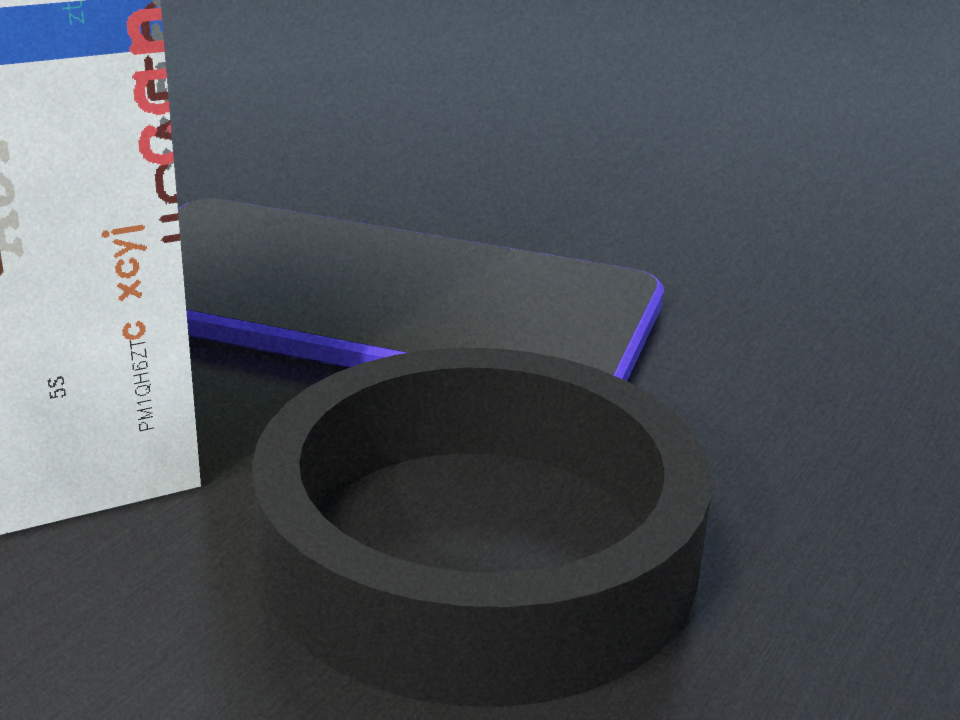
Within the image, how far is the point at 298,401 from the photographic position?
0.294 metres

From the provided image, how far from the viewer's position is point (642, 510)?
0.973ft

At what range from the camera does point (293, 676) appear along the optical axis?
0.831 feet

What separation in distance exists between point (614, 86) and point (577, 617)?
376mm

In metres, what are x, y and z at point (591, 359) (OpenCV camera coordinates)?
(0.029, 0.000, 0.348)

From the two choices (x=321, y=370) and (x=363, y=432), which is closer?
(x=363, y=432)

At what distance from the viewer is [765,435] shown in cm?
33.4

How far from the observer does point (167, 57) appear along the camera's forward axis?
59.1cm

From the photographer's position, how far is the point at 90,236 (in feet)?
0.870

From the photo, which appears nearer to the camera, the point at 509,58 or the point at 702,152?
the point at 702,152

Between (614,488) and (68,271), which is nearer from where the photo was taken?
(68,271)

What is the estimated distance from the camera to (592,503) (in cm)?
30.6

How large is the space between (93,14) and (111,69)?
1.1 cm

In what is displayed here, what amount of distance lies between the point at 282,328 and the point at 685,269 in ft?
0.439

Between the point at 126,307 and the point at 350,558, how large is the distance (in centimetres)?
7.5

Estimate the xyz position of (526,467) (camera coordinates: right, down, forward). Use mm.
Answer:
(11, 26, 318)

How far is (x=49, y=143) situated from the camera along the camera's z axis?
253 millimetres

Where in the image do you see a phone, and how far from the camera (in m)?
[399, 291], 0.379 m
